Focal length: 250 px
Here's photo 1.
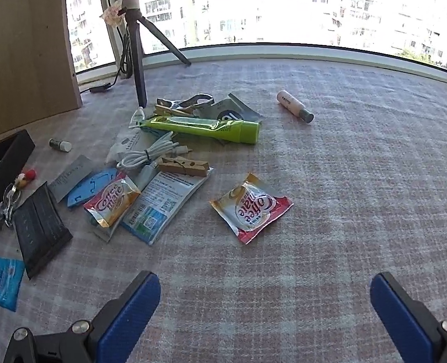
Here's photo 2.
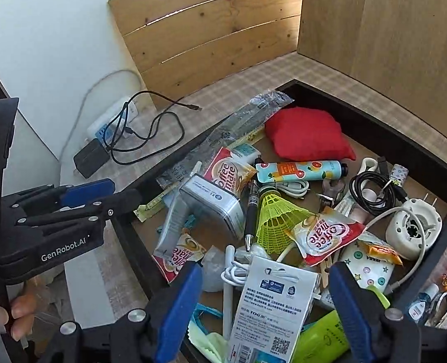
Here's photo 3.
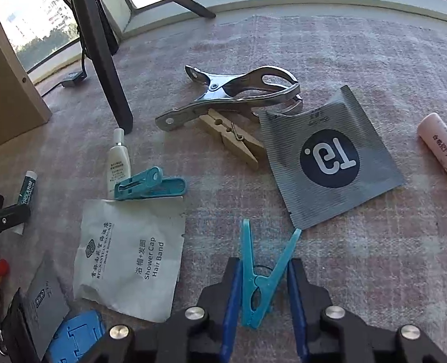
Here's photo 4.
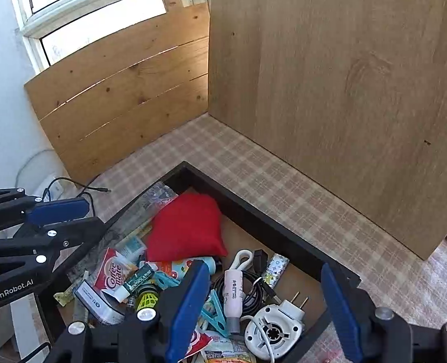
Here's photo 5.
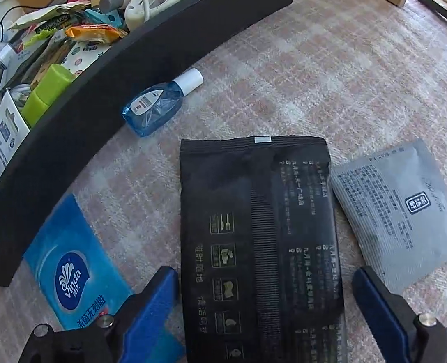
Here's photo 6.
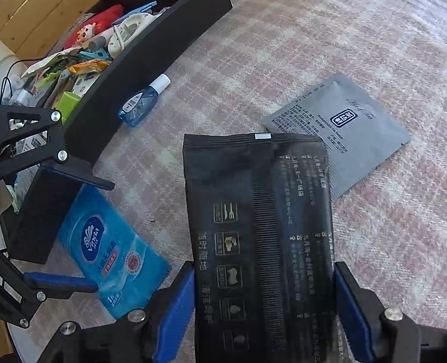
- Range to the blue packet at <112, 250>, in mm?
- 174mm
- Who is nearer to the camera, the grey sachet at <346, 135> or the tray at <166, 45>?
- the grey sachet
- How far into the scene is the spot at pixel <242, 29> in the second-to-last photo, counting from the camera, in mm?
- 166mm
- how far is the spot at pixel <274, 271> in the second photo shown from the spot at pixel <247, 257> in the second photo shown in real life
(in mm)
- 44mm
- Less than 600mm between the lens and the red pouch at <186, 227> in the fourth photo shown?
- yes
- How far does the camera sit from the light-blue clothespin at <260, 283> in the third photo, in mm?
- 113mm
